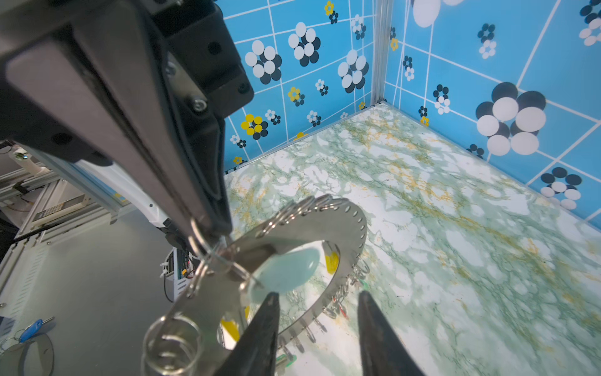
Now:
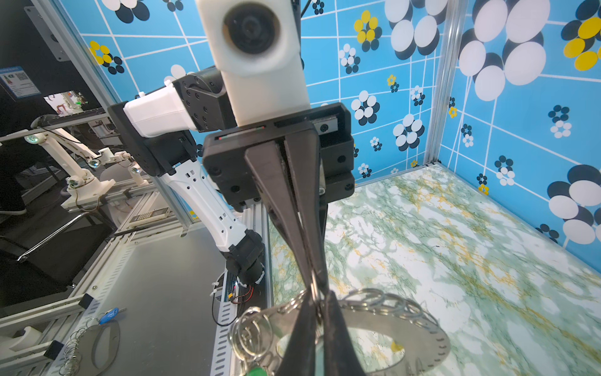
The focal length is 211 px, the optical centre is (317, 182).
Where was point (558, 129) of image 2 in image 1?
[486, 49]
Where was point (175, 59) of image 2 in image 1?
out of view
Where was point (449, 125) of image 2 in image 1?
[391, 59]
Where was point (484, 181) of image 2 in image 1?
[424, 113]
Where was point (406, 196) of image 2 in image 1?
[356, 138]
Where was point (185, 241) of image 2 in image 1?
[117, 227]
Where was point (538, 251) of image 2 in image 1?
[469, 167]
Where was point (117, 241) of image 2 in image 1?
[21, 246]
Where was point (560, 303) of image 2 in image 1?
[484, 206]
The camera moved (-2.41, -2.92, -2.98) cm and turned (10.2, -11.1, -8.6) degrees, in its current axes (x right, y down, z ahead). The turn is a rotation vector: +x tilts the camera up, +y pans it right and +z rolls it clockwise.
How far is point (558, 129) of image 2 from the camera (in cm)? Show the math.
Same point in image 1: (486, 49)
Lens distortion: small, but non-square pixels can throw off triangulation
Depth: about 50.0 cm
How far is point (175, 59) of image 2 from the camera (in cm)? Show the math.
Same point in image 1: out of view, so can't triangulate
Depth: about 56.4 cm
